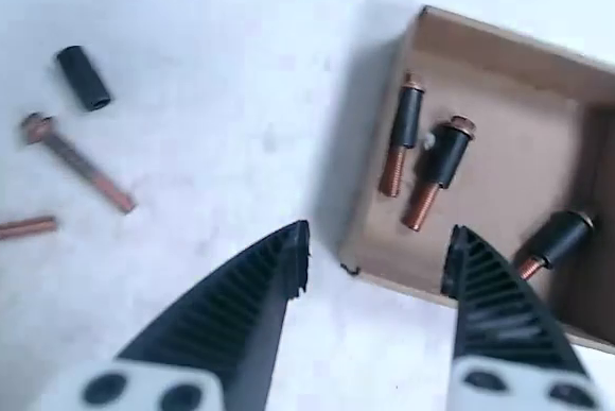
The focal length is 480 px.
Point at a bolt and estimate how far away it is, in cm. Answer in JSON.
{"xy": [36, 126], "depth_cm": 26.9}
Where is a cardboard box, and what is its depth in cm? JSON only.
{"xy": [570, 129], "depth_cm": 30.9}
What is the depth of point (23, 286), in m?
0.272
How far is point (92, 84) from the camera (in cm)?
26.8
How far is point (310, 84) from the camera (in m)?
0.292
